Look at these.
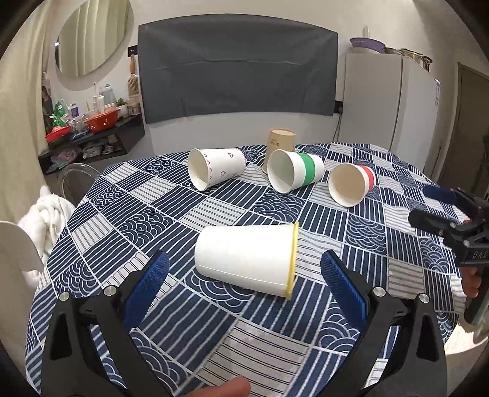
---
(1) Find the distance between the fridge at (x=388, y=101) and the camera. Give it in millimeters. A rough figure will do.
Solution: 642 mm
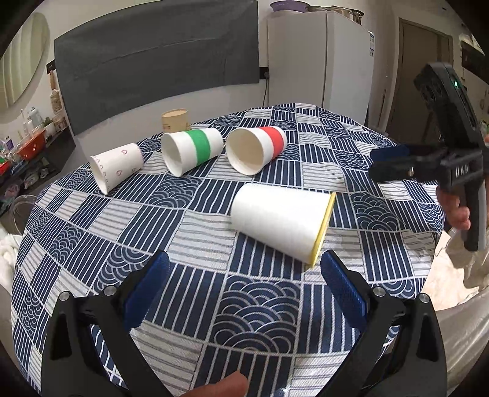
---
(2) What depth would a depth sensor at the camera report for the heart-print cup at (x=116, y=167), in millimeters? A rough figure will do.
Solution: 253 mm
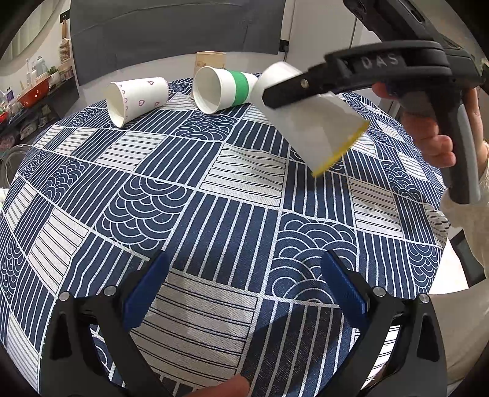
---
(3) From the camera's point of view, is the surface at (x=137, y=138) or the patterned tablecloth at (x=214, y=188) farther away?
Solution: the surface at (x=137, y=138)
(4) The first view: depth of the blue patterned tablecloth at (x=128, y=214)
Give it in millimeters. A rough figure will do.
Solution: 269 mm
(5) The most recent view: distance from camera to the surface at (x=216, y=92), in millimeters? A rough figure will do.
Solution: 245 mm
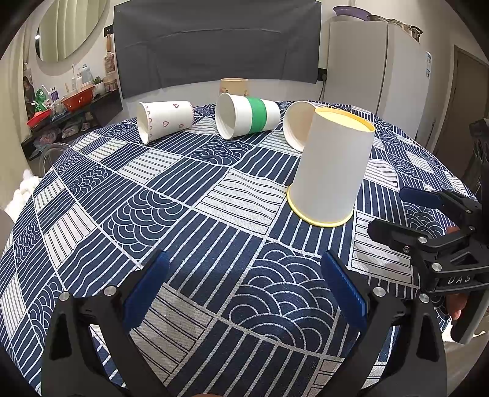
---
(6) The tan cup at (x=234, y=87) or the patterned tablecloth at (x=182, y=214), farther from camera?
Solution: the tan cup
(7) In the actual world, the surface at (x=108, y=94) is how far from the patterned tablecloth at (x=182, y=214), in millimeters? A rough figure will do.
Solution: 922 mm
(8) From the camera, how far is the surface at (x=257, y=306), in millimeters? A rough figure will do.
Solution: 109 mm
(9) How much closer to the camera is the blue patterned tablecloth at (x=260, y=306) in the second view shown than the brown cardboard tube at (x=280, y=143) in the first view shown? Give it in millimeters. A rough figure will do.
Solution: 184 mm
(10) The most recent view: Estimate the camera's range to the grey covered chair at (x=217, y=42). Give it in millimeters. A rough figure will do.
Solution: 698 mm
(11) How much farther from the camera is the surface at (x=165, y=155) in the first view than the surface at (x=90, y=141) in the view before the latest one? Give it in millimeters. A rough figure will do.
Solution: 249 mm
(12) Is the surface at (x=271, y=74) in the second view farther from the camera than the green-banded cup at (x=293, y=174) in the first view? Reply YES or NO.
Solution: YES
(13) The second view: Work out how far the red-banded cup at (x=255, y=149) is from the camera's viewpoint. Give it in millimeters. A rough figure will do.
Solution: 271 mm
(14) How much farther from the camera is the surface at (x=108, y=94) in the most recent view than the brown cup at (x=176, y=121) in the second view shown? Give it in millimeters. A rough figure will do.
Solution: 337 mm
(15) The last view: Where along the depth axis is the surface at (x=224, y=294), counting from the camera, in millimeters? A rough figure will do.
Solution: 115 mm
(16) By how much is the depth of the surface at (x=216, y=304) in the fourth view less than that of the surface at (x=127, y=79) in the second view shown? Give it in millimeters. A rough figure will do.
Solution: 546 mm
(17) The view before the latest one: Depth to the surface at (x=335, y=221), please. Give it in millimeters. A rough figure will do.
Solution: 153 mm
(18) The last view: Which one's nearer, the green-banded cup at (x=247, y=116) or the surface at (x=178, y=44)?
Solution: the green-banded cup at (x=247, y=116)
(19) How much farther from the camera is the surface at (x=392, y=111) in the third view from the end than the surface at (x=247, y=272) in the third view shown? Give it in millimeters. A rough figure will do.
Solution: 1674 mm
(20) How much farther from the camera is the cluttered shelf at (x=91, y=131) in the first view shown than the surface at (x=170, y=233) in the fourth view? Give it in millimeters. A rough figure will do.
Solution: 418 mm
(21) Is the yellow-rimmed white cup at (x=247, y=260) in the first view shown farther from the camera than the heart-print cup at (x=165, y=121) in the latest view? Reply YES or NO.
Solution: NO
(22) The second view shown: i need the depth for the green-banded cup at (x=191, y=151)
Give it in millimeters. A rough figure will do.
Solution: 268 mm
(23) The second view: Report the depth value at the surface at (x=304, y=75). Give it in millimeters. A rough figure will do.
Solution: 799 mm
